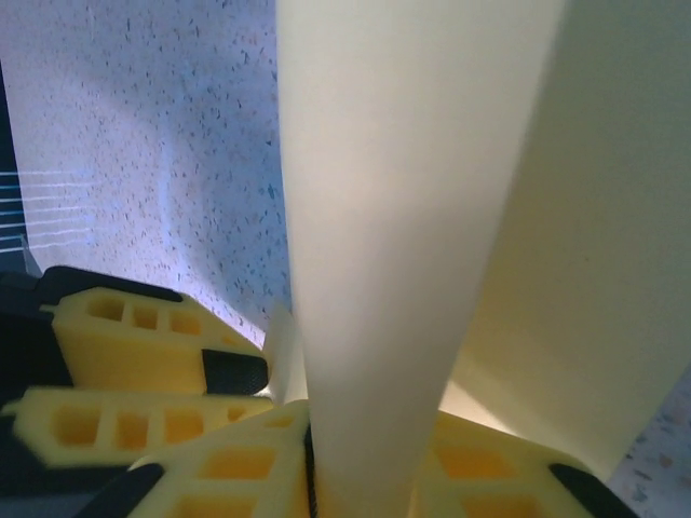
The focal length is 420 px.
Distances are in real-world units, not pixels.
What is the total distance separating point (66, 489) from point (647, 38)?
0.429ft

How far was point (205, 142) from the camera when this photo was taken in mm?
170

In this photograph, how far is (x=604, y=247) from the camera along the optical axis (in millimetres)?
75

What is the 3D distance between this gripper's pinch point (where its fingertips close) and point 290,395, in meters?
0.063

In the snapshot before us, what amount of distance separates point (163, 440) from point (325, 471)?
5.6cm

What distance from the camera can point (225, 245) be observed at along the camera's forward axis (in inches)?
6.83

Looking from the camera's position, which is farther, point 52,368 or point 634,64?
point 52,368

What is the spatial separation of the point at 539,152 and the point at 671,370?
0.044 metres

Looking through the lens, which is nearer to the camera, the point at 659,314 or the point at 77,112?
the point at 659,314

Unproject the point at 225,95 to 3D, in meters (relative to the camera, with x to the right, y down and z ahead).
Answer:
(-0.044, -0.061, 0.153)

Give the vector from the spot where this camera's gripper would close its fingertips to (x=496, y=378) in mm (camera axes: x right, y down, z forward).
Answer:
(32, -9, 2)

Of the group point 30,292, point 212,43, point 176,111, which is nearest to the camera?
point 30,292

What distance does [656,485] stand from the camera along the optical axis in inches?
2.97

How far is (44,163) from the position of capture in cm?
40.4

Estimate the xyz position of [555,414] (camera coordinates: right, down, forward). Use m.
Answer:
(0.043, 0.031, 0.086)

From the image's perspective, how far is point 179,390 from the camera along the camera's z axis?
13.6 cm

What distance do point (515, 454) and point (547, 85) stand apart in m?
0.064

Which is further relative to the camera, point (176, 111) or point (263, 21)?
point (176, 111)

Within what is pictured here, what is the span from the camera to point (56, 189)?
1.266 feet

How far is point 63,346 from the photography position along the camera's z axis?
116mm

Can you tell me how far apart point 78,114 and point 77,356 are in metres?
0.246

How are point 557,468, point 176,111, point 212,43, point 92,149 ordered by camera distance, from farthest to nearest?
point 92,149 > point 176,111 > point 212,43 > point 557,468

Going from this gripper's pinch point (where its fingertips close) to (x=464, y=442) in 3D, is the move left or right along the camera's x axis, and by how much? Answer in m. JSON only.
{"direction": "right", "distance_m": 0.018}

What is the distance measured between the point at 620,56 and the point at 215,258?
0.156 metres

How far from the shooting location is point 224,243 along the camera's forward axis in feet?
0.570

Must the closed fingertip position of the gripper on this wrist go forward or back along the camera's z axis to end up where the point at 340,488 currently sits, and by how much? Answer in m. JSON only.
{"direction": "back", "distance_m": 0.029}

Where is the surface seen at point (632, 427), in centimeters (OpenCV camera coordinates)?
(5.2, 3.0, 7.6)
